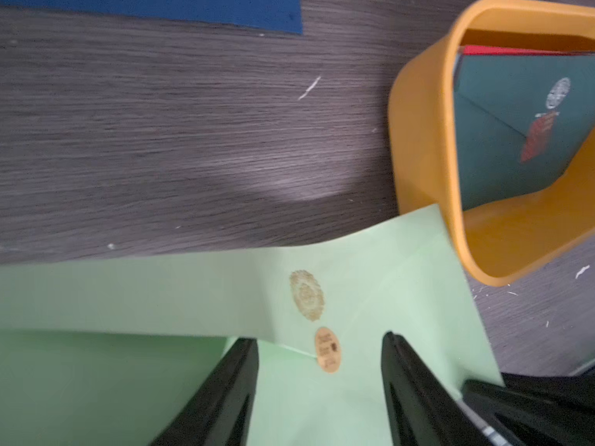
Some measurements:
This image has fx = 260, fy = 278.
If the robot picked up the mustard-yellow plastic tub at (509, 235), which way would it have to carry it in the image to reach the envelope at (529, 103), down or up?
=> up
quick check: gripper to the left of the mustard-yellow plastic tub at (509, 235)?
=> Yes
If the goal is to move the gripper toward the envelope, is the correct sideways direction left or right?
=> right
